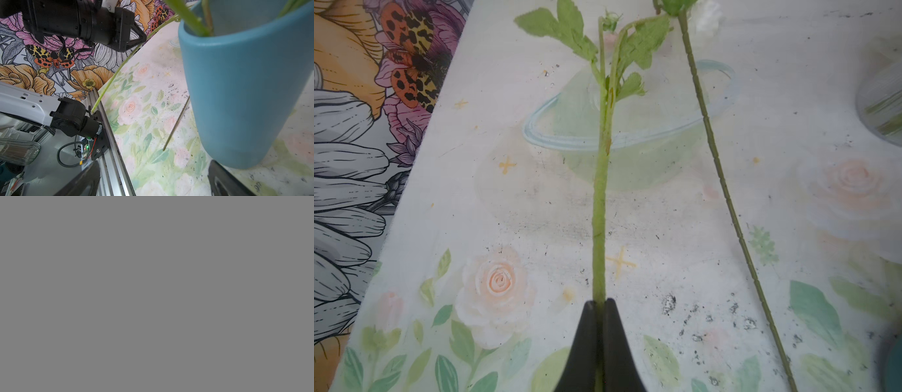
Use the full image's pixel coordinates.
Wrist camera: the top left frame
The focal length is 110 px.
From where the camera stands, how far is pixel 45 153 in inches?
20.56

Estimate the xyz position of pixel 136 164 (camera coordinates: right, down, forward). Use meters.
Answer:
(-0.043, 0.143, 0.276)

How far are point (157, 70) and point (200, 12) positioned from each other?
14.15 inches

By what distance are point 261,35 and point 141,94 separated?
1.228ft

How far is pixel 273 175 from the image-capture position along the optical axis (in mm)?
164

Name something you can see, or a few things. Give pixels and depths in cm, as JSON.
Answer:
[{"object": "teal vase", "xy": [246, 93], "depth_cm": 6.3}]

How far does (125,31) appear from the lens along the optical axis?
0.649 feet

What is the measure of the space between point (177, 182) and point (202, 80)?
216 mm

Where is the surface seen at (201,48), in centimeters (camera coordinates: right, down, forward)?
(2.5, -2.7, 5.7)

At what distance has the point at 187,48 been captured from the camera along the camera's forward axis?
0.220ft

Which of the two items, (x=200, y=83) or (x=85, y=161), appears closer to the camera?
(x=200, y=83)

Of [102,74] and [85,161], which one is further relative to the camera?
[102,74]

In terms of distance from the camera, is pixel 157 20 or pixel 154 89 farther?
pixel 157 20

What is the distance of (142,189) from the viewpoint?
24.1 centimetres

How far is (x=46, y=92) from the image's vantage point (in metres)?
0.534

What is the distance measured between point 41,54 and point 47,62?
0.102 feet

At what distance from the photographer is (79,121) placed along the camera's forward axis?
318 mm

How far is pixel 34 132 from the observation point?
2.355 ft
